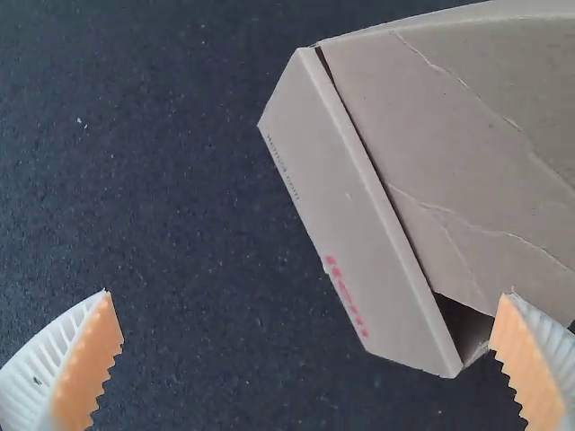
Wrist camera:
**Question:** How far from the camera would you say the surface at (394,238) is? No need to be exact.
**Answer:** Around 0.17 m.

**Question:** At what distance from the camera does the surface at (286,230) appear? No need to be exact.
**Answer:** Around 0.24 m.

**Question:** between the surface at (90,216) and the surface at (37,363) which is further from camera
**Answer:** The surface at (90,216).

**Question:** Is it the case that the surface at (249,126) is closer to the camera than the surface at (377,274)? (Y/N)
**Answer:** N.

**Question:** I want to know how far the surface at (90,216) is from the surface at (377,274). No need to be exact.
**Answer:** Around 0.14 m.

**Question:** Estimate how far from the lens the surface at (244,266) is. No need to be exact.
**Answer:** Around 0.24 m.

